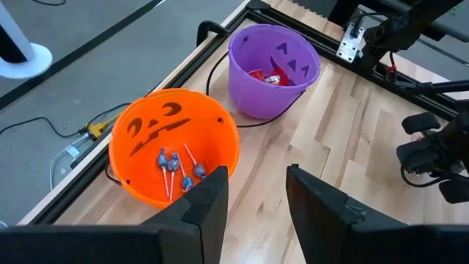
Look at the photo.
Query: Estimate the purple bucket's real width, not how big it looks in the image. Use inches. Reply in plain English.
Result: roughly 7.7 inches
Query: How far does the purple bucket lie from the point of view of this shot? Use inches. Reply in plain English.
Result: The camera is 20.8 inches from the purple bucket.
